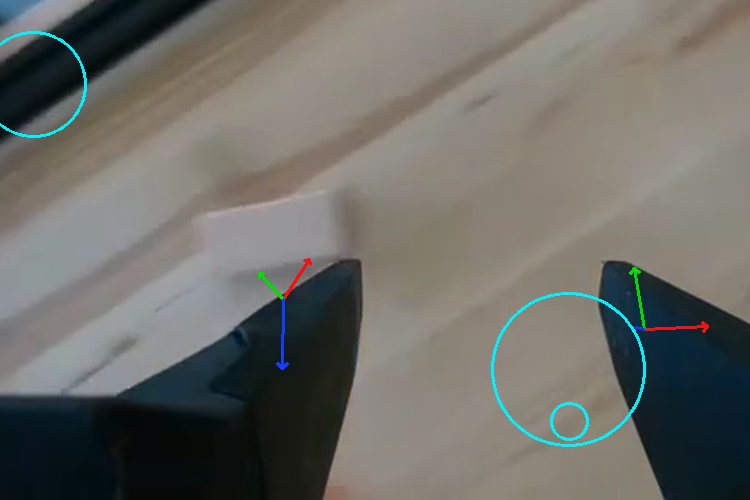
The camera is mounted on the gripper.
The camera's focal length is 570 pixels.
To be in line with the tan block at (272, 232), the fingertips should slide 8.4 centimeters to the left.
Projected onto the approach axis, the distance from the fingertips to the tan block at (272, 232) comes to 12.7 centimeters.
